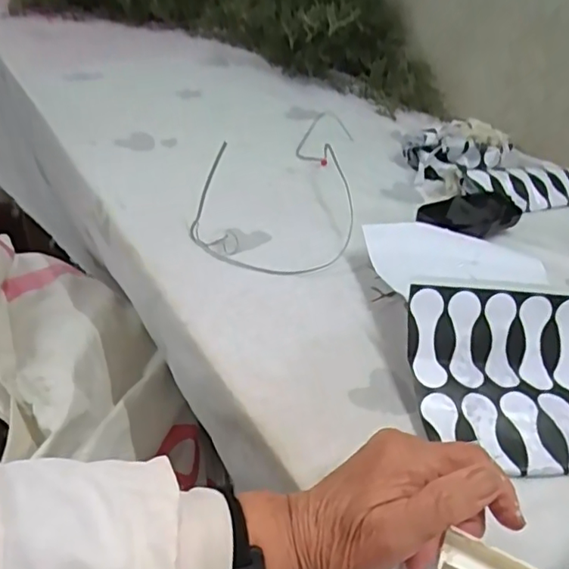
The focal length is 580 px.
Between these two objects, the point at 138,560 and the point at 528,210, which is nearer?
the point at 138,560

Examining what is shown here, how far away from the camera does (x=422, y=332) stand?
432mm

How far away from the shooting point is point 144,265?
509 mm

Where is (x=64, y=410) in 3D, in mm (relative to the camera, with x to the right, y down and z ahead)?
(-200, 115, 530)

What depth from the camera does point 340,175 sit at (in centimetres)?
64.8

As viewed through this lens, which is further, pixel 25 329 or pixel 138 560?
pixel 25 329

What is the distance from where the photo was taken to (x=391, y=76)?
90.3 centimetres

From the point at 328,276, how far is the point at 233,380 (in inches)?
5.80

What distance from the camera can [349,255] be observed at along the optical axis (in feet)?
1.765

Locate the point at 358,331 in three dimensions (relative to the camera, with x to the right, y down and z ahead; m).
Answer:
(0.060, 0.038, 0.473)

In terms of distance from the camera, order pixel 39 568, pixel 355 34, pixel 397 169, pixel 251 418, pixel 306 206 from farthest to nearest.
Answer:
pixel 355 34 → pixel 397 169 → pixel 306 206 → pixel 251 418 → pixel 39 568

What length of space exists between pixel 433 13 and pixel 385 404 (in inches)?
30.20

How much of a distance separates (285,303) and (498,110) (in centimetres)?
52.0

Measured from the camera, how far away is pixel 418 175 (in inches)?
26.71

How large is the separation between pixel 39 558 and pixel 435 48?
909mm

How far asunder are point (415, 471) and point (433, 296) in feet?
0.558

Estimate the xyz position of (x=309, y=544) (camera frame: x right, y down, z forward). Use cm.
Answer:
(1.3, 13.1, 29.3)

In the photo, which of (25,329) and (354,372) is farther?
(25,329)

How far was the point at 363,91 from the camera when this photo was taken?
91.0 centimetres

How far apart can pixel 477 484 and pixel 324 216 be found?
356 millimetres

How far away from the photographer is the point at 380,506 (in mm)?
283

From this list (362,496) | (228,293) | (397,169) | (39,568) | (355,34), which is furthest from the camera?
(355,34)

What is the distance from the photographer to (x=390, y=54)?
0.898 m
